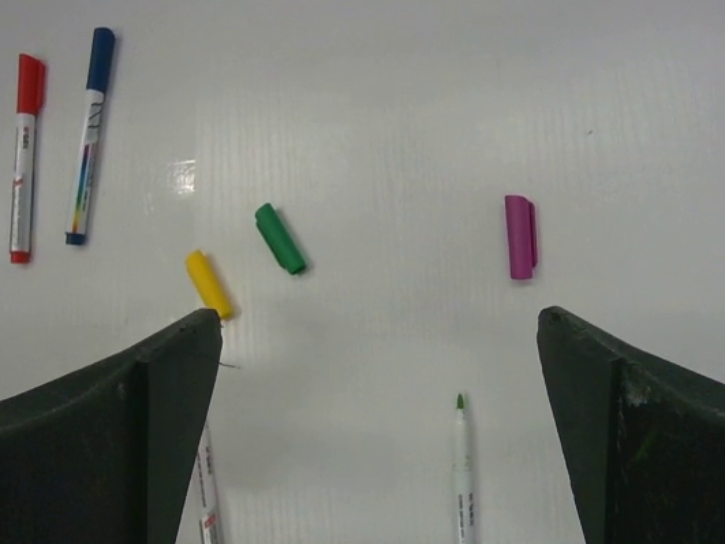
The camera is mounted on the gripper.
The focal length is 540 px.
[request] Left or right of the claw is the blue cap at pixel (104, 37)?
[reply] Left.
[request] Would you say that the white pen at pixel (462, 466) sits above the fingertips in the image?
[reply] No.
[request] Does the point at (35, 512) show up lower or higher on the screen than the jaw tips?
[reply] Lower.
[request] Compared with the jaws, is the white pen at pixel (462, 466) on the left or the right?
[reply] Right.
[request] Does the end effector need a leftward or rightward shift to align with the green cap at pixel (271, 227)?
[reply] Left.
